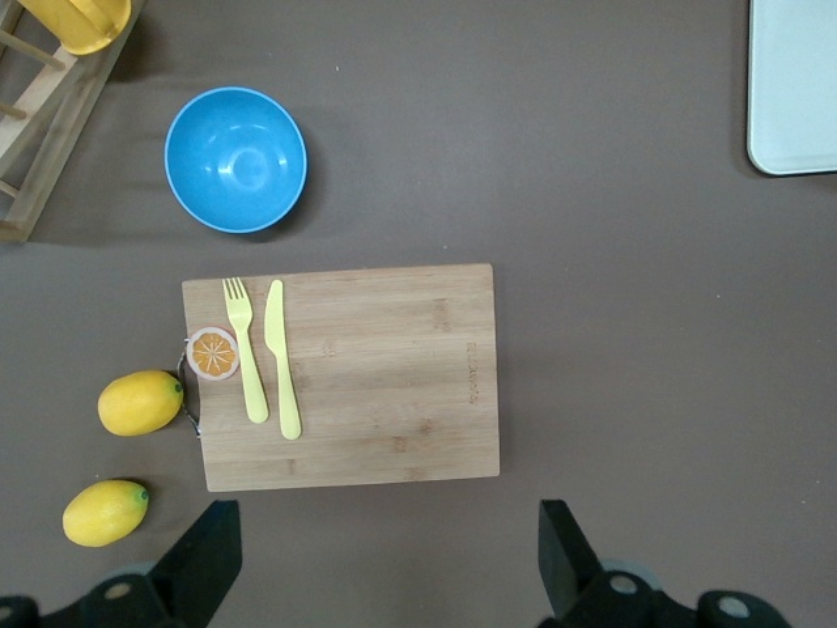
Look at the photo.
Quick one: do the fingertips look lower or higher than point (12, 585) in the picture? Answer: higher
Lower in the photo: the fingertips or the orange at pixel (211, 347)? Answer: the fingertips
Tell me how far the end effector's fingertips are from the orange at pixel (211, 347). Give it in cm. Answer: approx 43.6 cm
